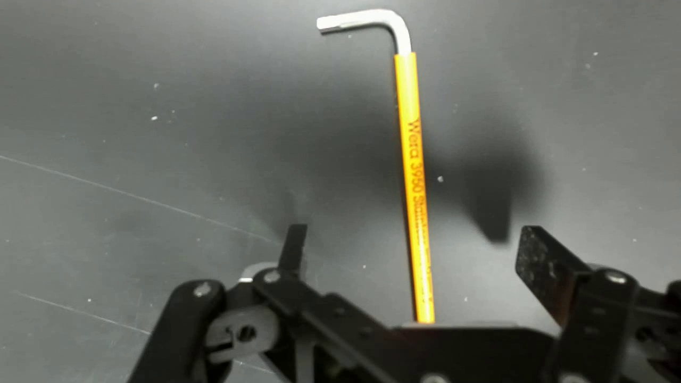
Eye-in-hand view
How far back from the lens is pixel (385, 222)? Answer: 17.3 cm or so.
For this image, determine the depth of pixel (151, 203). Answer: It's 17.2 cm away.
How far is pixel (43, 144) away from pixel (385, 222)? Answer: Looks like 14.9 cm.
